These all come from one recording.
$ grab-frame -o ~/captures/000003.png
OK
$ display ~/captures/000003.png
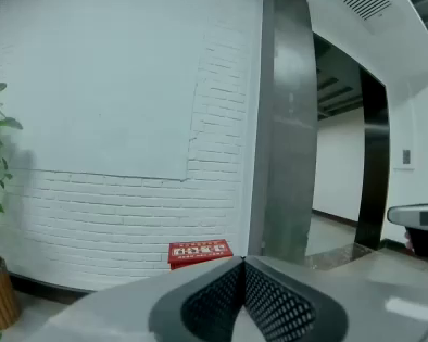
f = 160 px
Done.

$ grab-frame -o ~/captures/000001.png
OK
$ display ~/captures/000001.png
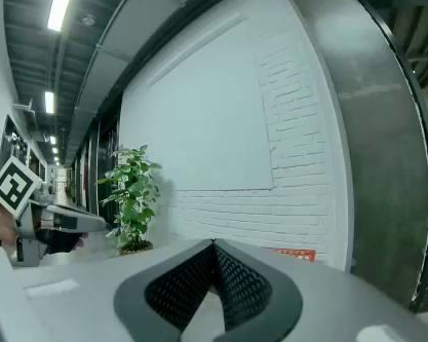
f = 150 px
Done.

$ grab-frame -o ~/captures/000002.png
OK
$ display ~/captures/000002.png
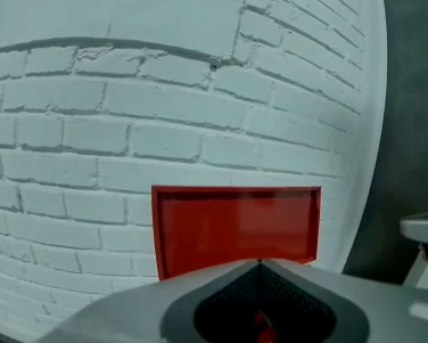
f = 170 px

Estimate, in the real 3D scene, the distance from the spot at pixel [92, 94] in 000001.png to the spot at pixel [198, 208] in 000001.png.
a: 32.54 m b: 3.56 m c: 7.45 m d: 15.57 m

b

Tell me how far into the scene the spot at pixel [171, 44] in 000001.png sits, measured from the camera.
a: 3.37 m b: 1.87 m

b

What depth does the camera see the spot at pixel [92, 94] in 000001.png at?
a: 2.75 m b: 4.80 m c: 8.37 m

a

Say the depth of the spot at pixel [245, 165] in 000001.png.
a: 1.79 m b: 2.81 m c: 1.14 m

c

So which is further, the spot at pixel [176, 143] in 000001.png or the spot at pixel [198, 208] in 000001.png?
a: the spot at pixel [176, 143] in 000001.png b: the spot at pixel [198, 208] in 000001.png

a

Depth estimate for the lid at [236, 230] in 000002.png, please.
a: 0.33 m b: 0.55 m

a

